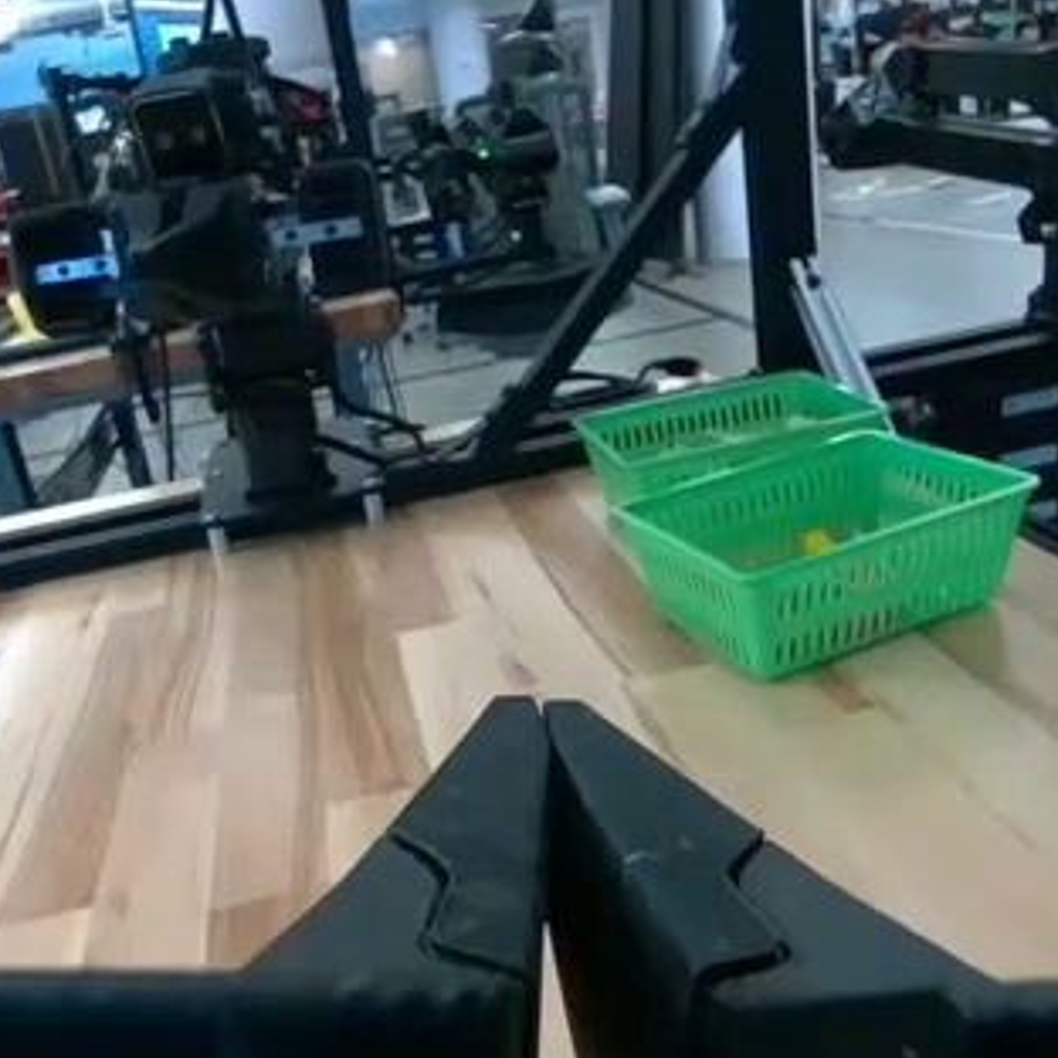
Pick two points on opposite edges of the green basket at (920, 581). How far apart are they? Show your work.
Actual span ≈ 16.7 cm
Edge pixels: (660, 603), (1033, 488)
Apparent span = √((1033 − 660)² + (603 − 488)²) = 390 px
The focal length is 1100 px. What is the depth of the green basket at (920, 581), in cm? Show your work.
Distance = focal length × actual span ÷ apparent span = 1100 × 16.7 ÷ 390 = 47.1 cm
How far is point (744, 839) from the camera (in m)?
0.076
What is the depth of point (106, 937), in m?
0.381
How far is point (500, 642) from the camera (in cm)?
53.2
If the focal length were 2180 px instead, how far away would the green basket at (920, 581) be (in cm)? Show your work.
Distance = focal length × actual span ÷ apparent span = 2180 × 16.7 ÷ 390 = 93.3 cm
